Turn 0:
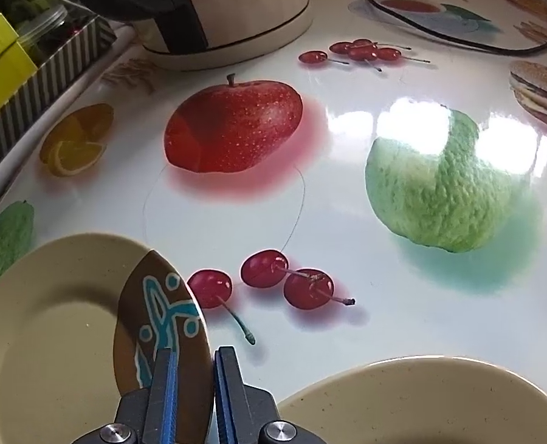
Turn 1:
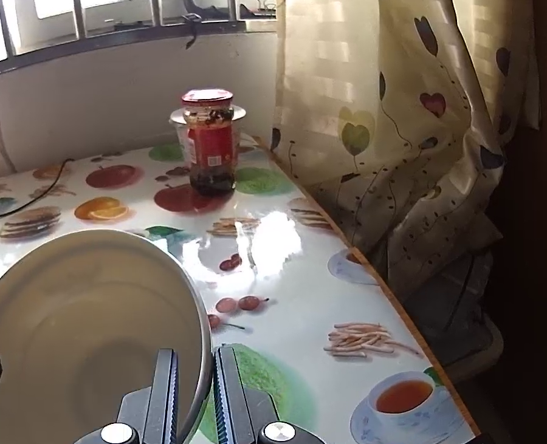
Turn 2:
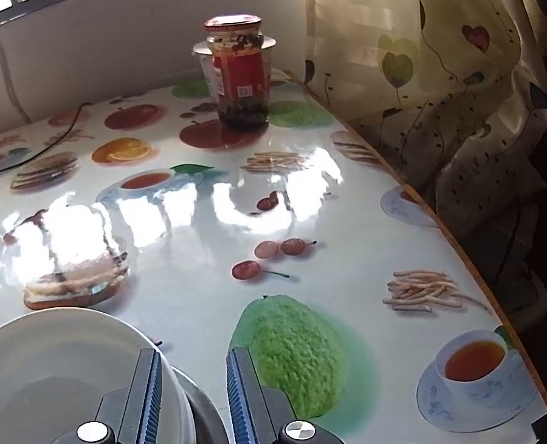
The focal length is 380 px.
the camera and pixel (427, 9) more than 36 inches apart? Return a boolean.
false

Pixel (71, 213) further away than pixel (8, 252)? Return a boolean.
true

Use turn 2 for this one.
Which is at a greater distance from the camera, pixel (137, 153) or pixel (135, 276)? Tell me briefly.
Pixel (137, 153) is more distant.

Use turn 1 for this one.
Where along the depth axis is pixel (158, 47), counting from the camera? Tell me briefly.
Looks like 23.8 inches.

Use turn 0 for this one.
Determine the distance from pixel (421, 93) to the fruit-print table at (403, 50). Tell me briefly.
Somewhere around 2.0 inches.

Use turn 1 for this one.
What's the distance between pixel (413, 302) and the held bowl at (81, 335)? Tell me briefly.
Just about 25.4 inches.

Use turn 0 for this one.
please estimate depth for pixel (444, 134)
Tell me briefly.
Somewhere near 7.1 inches.

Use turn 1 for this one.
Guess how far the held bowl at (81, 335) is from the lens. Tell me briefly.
Somewhere near 5.6 inches.

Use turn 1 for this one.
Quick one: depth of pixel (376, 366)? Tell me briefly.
About 11.0 inches.

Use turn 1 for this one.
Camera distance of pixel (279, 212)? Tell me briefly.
I'd say 18.5 inches.

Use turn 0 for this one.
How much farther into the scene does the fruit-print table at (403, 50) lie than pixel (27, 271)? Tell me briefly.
2.9 inches more distance.

